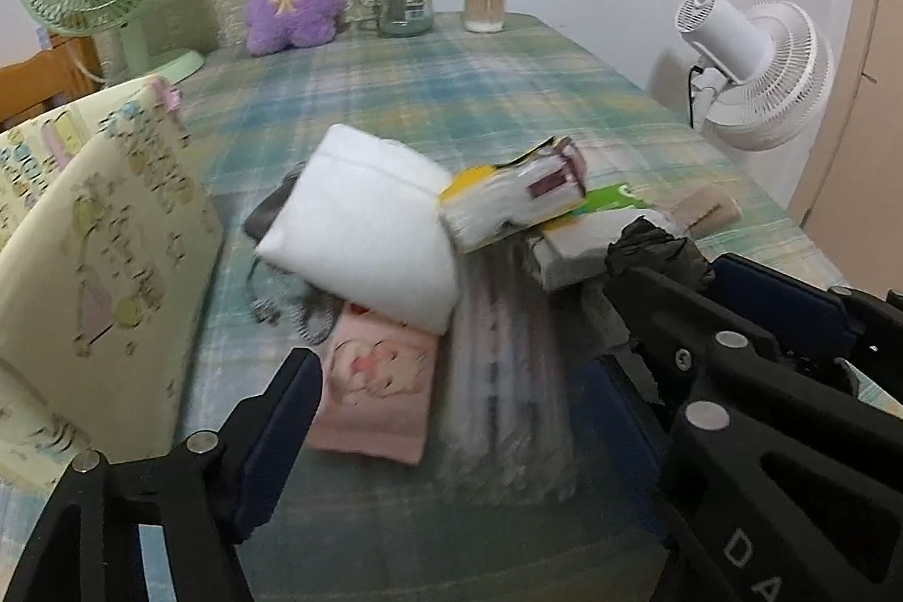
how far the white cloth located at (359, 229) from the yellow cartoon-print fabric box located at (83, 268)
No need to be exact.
Around 9 cm.

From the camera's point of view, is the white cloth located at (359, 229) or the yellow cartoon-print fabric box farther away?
The white cloth.

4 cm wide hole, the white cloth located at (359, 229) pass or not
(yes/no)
No.

